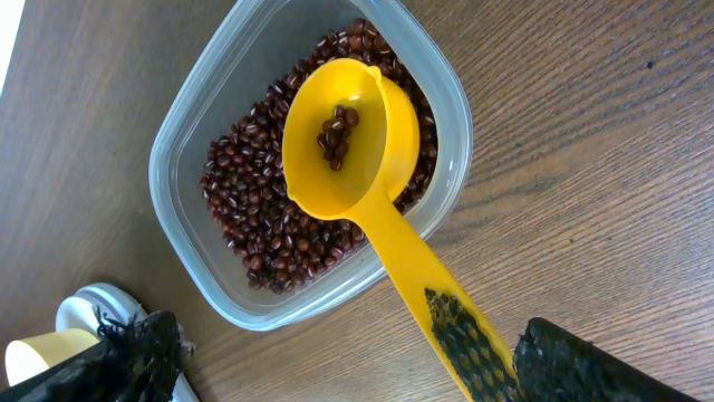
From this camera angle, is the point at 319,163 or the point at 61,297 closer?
the point at 319,163

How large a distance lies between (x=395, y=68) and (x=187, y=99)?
98 millimetres

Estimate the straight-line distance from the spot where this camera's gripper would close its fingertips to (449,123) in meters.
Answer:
0.068

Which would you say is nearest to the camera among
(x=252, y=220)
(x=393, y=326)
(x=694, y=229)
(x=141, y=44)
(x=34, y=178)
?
(x=694, y=229)

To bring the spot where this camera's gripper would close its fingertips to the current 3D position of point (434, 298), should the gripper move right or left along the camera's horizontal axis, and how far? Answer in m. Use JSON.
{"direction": "right", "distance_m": 0.026}

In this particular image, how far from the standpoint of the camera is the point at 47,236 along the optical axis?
17.53 inches

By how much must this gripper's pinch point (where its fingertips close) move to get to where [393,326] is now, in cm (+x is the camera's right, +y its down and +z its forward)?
(2.5, 4.4, 13.1)

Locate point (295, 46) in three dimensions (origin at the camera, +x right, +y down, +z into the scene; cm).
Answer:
(-2.7, -7.2, 16.8)

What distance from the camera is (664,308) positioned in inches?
6.15

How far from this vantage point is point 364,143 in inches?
6.64

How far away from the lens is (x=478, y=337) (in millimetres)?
106

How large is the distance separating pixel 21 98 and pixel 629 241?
57.5cm

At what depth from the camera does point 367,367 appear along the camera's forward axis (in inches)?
9.51

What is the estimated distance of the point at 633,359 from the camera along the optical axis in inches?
6.52

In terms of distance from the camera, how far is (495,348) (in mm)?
105

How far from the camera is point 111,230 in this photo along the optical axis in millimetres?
369

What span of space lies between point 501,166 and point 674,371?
11.6 centimetres

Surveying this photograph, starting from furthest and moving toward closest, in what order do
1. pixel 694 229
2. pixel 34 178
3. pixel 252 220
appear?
pixel 34 178
pixel 252 220
pixel 694 229

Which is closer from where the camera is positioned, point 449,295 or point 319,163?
point 449,295

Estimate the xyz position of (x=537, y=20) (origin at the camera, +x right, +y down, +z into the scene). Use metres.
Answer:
(0.081, -0.080, 0.159)

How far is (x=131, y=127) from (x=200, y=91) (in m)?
0.198

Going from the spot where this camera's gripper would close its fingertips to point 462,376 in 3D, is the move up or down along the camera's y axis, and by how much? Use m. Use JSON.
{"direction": "down", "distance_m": 0.018}

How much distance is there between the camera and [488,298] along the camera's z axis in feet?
0.635

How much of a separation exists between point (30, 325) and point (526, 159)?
69.5 cm

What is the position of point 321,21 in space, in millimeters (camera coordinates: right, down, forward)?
(-14, -79, 160)

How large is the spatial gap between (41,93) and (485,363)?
49.5cm
